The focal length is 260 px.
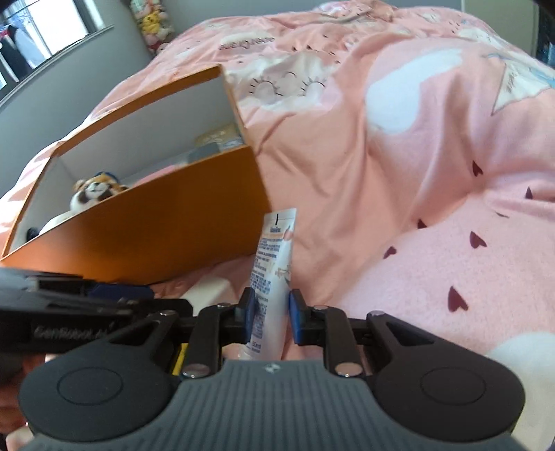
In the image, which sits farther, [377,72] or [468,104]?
[377,72]

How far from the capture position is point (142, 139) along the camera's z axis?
336 millimetres

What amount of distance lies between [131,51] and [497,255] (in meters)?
2.304

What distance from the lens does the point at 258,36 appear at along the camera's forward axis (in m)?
0.568

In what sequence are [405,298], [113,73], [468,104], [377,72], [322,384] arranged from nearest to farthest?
1. [322,384]
2. [405,298]
3. [468,104]
4. [377,72]
5. [113,73]

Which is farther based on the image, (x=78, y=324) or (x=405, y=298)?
(x=405, y=298)

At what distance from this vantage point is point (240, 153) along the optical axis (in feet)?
0.525

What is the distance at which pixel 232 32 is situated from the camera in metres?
0.604

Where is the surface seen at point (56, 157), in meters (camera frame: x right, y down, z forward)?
(-0.344, -0.124, 0.293)

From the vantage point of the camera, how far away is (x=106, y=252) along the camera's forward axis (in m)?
0.195

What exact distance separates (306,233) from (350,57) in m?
0.347

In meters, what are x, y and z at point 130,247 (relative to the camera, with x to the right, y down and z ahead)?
(-0.121, 0.010, 0.199)

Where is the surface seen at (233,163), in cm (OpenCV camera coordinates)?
(-2.6, -4.6, 16.5)

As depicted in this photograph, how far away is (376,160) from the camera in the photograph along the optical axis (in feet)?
0.842

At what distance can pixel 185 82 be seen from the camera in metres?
0.288

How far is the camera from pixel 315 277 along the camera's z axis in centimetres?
20.8

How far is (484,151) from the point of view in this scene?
14.9 centimetres

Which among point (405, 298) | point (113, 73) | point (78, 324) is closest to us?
point (78, 324)

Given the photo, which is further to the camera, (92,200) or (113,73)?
(113,73)

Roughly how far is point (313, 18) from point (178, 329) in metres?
0.856

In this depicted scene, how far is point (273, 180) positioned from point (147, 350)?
0.821 feet

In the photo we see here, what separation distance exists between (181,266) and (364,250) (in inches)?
6.57

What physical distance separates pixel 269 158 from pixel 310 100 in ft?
0.500
